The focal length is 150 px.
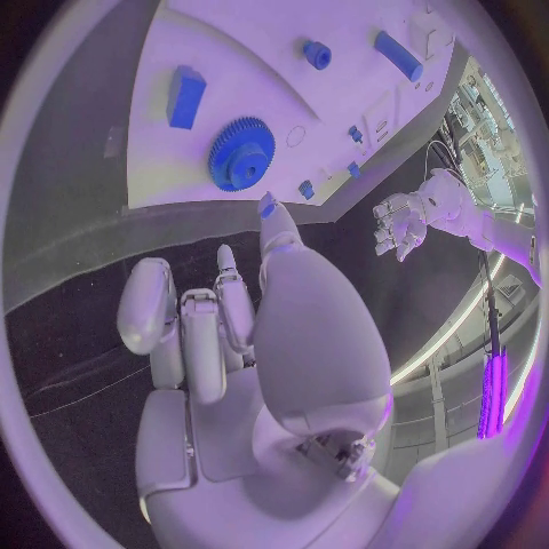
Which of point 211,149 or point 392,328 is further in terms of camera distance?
point 392,328

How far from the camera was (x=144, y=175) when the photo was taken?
0.267 feet

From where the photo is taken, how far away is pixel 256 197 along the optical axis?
0.201 metres

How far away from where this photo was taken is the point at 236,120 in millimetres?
90

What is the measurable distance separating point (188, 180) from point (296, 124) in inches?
4.33

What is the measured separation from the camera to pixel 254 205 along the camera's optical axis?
0.217m

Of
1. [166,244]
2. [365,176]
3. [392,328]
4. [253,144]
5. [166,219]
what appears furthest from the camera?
[392,328]

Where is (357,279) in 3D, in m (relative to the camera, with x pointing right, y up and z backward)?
(0.599, -0.030, -0.942)

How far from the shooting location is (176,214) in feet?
0.468

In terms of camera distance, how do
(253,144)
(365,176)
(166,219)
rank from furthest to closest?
(365,176), (166,219), (253,144)

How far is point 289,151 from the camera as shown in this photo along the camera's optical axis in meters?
0.153

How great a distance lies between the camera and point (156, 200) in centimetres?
10.7

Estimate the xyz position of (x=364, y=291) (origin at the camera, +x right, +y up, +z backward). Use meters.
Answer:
(0.653, -0.093, -0.934)

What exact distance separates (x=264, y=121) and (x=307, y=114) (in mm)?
46

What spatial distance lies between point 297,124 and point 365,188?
0.512 metres

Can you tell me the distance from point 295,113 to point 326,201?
1.014 ft

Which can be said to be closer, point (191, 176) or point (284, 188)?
point (191, 176)

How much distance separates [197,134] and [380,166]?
0.504 m

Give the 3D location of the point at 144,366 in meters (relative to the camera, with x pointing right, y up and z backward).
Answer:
(-0.481, -0.287, -0.437)

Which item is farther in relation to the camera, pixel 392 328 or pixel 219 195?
pixel 392 328

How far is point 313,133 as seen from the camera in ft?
0.465

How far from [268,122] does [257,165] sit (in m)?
0.034

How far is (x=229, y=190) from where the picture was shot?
135mm
